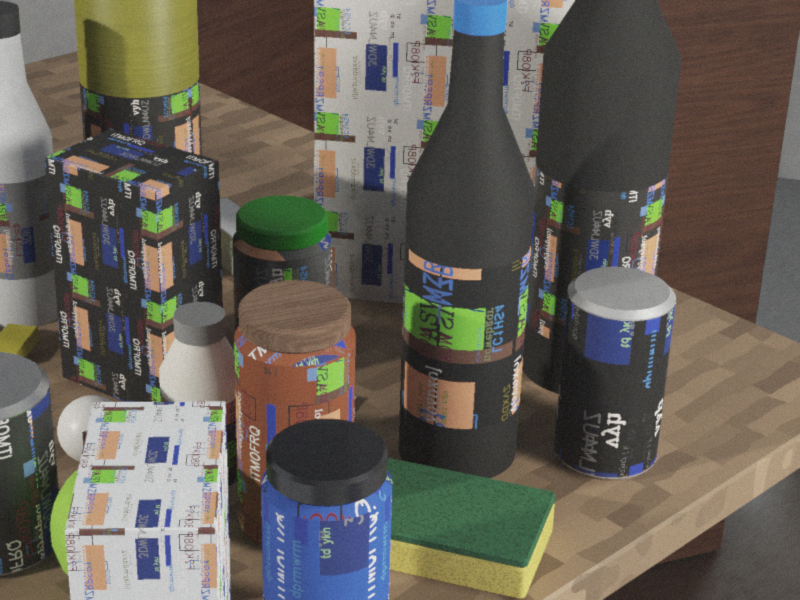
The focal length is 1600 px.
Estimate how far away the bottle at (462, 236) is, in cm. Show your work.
Physical span ≈ 7.4 cm
Edges: (405, 234), (530, 240)
Span in pixels = √((530 − 405)² + (240 − 234)²) = 125 px
Depth = focal length × physical span / span in pixels = 1600 × 7.4 / 125 = 94.7 cm
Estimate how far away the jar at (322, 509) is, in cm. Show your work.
Physical span ≈ 6.4 cm
Edges: (262, 509), (391, 509)
Span in pixels = 391 − 262 = 129 px
Depth = focal length × physical span / span in pixels = 1600 × 6.4 / 129 = 79.4 cm
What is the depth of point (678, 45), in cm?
184.4
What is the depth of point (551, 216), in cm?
104.8
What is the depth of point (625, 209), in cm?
102.9
